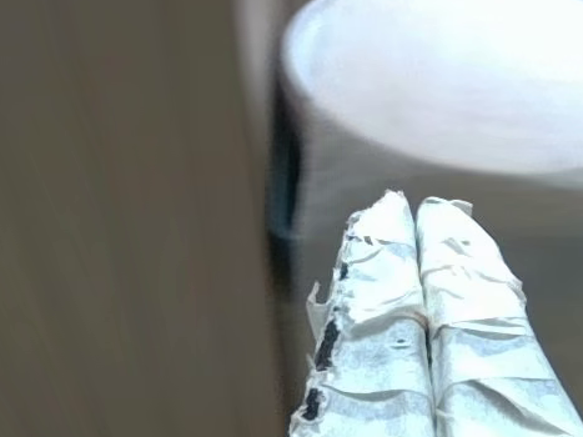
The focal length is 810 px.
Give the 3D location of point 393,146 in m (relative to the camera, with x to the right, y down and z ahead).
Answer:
(0.056, -0.039, 0.448)

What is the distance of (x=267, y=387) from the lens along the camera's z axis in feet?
1.637

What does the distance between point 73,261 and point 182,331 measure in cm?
7.5

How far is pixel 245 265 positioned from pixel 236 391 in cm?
10.5

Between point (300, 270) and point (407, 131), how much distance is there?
0.323ft

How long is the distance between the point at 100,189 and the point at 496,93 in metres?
0.245

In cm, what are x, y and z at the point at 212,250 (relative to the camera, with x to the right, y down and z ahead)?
(-4.1, 1.7, 43.1)

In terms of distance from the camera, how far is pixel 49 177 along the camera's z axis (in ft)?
1.327

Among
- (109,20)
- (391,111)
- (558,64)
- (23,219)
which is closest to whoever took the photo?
(109,20)

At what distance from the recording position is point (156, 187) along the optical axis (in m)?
0.406

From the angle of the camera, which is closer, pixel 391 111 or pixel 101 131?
pixel 101 131

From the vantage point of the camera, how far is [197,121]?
1.251 ft

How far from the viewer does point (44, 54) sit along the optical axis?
14.30 inches

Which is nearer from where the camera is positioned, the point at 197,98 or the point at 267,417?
the point at 197,98

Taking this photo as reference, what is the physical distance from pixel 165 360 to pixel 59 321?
0.065 meters

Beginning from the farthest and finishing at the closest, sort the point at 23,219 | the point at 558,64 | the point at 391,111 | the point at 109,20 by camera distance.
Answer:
the point at 558,64, the point at 391,111, the point at 23,219, the point at 109,20

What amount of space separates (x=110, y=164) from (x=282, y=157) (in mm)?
115

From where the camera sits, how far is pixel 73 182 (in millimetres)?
405

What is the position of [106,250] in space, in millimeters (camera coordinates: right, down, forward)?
(-96, 17, 433)

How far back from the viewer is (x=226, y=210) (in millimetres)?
414

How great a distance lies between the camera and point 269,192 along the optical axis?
42.4 cm

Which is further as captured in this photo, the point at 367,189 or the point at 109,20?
the point at 367,189

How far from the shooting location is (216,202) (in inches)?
16.15
